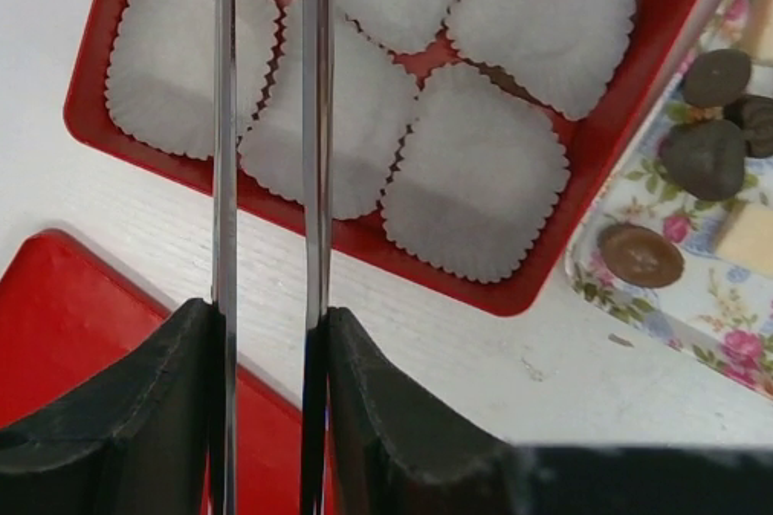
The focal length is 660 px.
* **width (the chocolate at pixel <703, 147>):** 3 centimetres
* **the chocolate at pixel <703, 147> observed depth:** 27 centimetres
